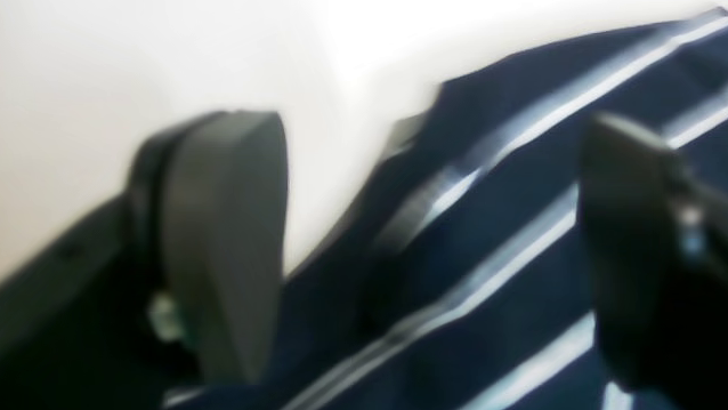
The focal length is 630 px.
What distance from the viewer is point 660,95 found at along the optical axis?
209 mm

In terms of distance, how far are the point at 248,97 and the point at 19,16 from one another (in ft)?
0.203

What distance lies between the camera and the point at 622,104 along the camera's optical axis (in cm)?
20.5

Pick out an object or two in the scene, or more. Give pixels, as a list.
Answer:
- striped cloth [720,98]

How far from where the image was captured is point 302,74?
19.3cm

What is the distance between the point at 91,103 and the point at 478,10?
0.122 meters

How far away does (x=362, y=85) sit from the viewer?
196 mm

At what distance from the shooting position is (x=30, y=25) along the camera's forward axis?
0.177 meters

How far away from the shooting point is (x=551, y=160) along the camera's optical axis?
0.639 feet

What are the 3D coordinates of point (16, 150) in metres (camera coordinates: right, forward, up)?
(-0.090, 0.172, 0.014)

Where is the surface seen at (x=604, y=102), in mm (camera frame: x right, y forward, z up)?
(81, 205, 35)

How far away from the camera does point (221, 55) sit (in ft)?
0.618

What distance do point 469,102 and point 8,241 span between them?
5.31 inches

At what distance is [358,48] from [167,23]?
56mm

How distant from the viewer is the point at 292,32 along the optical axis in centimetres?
19.4
